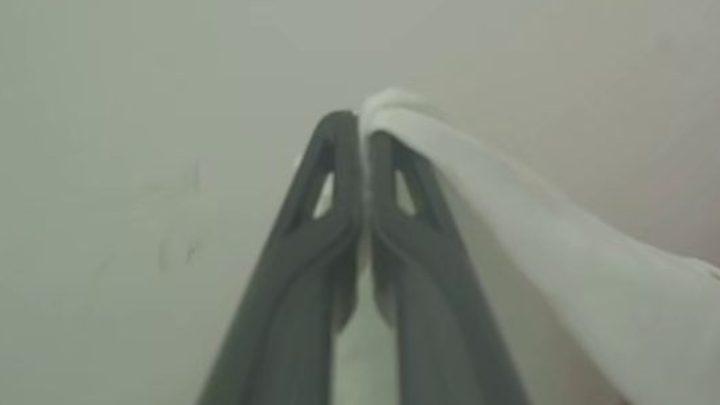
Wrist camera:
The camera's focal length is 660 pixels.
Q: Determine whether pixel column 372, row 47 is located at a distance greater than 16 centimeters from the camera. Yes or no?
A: yes
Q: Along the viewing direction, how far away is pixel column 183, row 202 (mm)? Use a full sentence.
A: The distance from the camera to pixel column 183, row 202 is 310 millimeters.
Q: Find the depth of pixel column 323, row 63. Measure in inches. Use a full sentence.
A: Pixel column 323, row 63 has a depth from the camera of 12.0 inches.
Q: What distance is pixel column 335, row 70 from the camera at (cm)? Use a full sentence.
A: The distance between the lens and pixel column 335, row 70 is 30.6 centimeters.
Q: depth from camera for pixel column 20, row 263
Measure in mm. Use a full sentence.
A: In camera coordinates, pixel column 20, row 263 has a depth of 306 millimeters.
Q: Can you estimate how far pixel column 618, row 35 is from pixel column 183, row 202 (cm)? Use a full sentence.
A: The straight-line distance between pixel column 183, row 202 and pixel column 618, row 35 is 22.4 centimeters.
